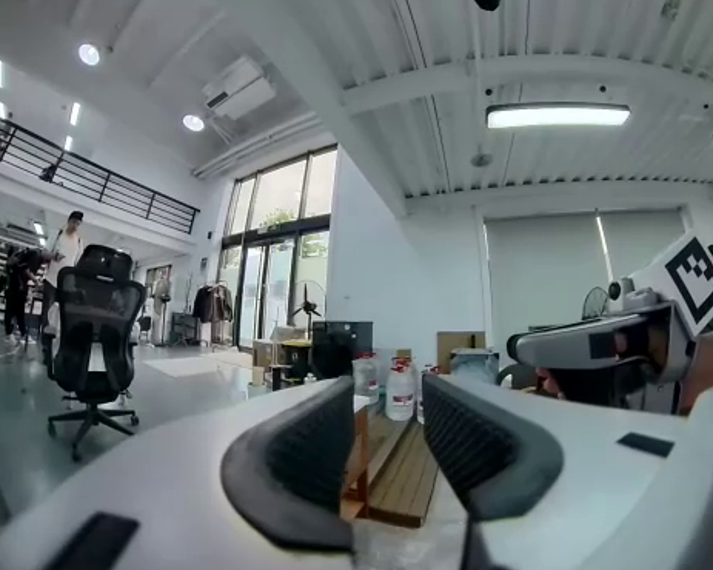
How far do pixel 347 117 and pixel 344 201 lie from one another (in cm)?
219.2

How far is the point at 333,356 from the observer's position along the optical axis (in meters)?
2.53

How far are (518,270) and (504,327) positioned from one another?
76.6 centimetres

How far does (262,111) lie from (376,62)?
15.261ft

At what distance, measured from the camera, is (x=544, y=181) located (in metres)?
2.27

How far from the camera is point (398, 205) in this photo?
2873 millimetres

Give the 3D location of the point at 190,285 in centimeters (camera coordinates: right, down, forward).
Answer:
(-395.6, 6.8, 502.2)

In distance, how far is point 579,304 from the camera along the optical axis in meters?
2.17

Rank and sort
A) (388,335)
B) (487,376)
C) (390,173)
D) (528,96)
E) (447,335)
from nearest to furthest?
(528,96), (487,376), (390,173), (447,335), (388,335)

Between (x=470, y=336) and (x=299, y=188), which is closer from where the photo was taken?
(x=470, y=336)

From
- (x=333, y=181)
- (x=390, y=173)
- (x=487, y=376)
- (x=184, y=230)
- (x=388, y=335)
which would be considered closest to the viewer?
(x=487, y=376)

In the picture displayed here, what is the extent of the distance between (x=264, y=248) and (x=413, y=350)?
3606 mm

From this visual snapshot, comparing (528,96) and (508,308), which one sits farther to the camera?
(508,308)

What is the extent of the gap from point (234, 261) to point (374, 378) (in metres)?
4.40

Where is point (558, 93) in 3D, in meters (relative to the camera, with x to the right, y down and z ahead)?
(1.539, -1.495, 1.057)

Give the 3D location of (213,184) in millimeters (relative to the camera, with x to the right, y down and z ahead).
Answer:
(-4062, -2728, 5718)

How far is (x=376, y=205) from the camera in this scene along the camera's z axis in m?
3.42

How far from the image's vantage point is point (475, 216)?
2.77m

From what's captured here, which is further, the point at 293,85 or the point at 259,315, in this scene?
the point at 259,315

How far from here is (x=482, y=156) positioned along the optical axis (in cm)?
160.4

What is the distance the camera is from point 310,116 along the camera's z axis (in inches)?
151.69

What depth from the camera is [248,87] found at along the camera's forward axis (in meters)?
3.46

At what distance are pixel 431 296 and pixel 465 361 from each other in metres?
1.00
